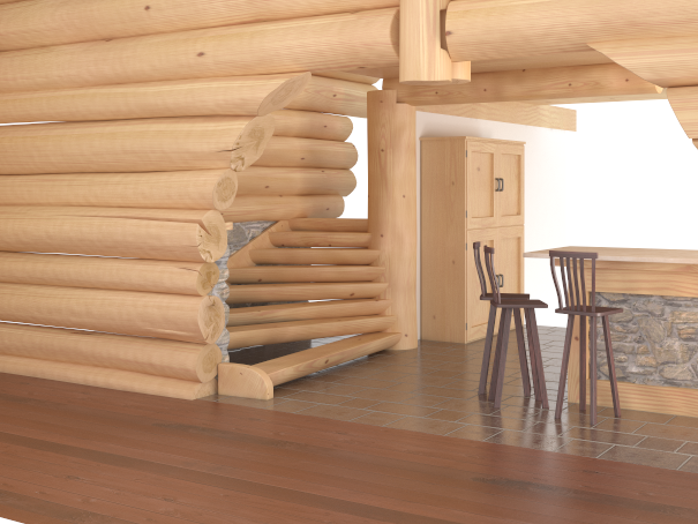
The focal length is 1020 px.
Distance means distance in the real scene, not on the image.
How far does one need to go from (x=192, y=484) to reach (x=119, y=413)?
2107mm

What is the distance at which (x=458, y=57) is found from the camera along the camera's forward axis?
294 inches

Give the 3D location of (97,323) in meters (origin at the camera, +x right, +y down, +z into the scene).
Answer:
(-2.32, 0.57, 9.36)

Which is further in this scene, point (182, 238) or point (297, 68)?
point (182, 238)

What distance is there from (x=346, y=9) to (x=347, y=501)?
3.87m

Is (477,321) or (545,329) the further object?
(545,329)

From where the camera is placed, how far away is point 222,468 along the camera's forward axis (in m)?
6.69

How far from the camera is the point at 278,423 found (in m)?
7.97

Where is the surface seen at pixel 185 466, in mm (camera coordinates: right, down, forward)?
(-1070, 1333, 6708)

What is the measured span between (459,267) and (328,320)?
198 centimetres

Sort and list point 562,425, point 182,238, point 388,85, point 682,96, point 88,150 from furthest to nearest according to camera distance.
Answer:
1. point 388,85
2. point 88,150
3. point 182,238
4. point 562,425
5. point 682,96

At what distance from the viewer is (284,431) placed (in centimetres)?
771

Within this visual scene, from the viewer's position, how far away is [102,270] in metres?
9.31

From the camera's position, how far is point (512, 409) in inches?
337

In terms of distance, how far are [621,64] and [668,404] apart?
9.96ft

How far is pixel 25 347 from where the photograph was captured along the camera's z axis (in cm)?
990

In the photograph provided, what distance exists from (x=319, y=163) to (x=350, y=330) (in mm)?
2530

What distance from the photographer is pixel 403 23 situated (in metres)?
7.47

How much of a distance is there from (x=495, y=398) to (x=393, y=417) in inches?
36.8

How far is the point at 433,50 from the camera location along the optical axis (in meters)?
7.41

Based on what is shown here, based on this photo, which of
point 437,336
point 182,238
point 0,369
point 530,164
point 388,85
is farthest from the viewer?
point 530,164

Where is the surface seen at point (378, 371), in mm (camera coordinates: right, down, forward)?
(291, 1073, 10229)

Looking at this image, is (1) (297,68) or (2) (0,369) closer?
(1) (297,68)
